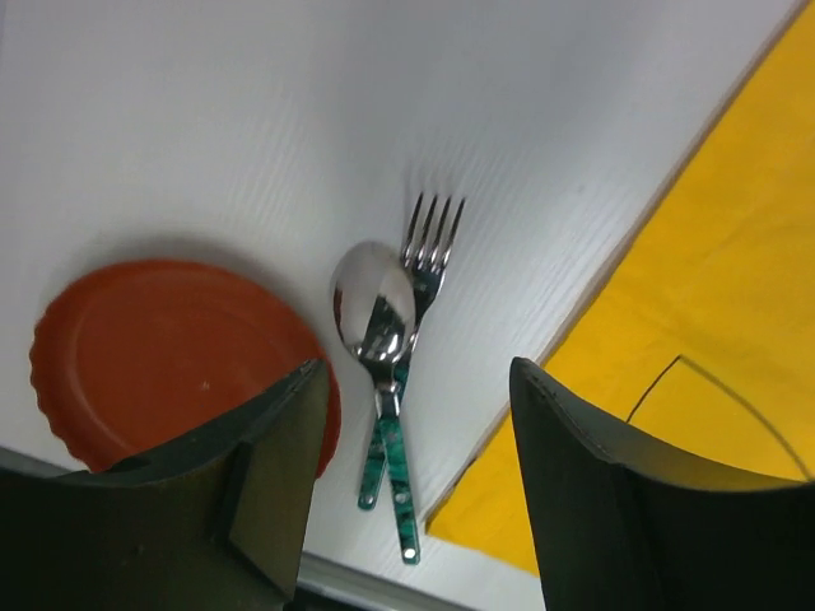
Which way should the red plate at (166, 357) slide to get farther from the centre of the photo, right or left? Left.
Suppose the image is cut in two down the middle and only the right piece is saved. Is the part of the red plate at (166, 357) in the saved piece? No.
